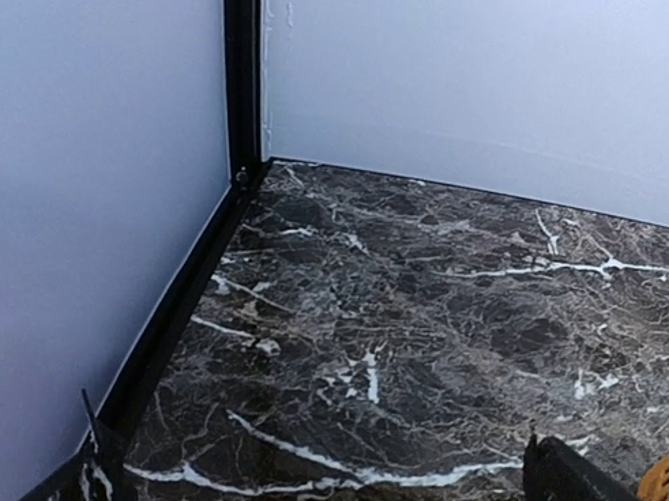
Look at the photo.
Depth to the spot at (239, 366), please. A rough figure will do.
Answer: Roughly 11 inches.
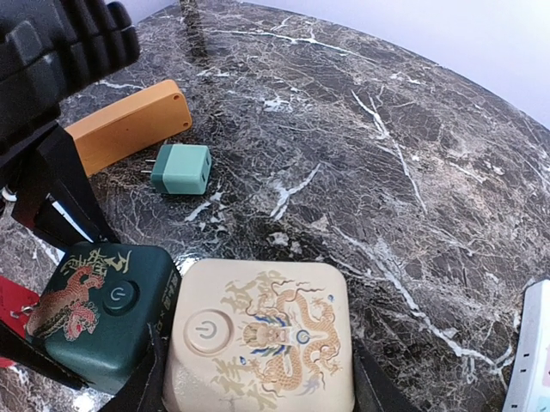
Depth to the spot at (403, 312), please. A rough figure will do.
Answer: Roughly 8 inches.
